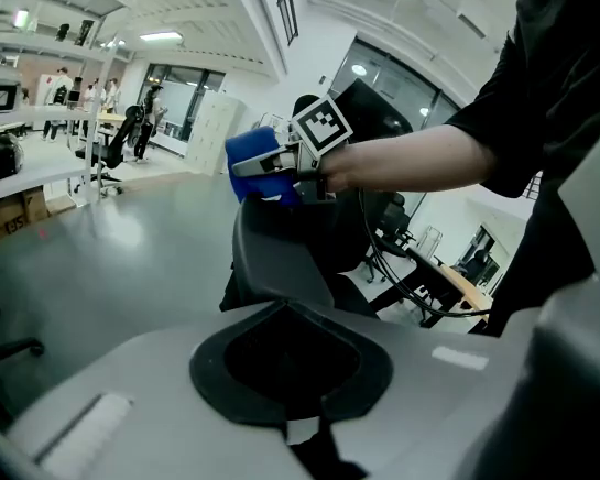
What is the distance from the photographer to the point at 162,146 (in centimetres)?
338.1

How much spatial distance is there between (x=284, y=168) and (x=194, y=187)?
2578 millimetres

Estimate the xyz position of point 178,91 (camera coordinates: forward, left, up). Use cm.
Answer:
(295.5, 346.3, 424.8)

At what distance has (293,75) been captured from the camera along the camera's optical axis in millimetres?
2688

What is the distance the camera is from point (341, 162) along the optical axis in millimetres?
230

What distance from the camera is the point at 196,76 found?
2824 mm

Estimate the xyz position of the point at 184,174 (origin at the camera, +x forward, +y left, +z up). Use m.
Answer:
(2.489, 2.123, 1.179)

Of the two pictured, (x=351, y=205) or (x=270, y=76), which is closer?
(x=351, y=205)

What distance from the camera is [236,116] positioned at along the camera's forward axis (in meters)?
2.87

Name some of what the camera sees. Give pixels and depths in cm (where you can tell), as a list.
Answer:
- dark grey armrest [273,263]
- cloth [251,142]: 23.8 cm

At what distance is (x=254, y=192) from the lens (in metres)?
0.28

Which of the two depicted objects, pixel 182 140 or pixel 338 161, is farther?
pixel 182 140

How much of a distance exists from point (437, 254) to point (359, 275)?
390.5 centimetres

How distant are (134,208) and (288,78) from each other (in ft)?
12.94

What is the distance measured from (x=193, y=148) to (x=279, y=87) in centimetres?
244.7

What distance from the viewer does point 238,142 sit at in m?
0.24

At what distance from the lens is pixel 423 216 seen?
3915 millimetres

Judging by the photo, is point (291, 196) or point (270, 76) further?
point (270, 76)
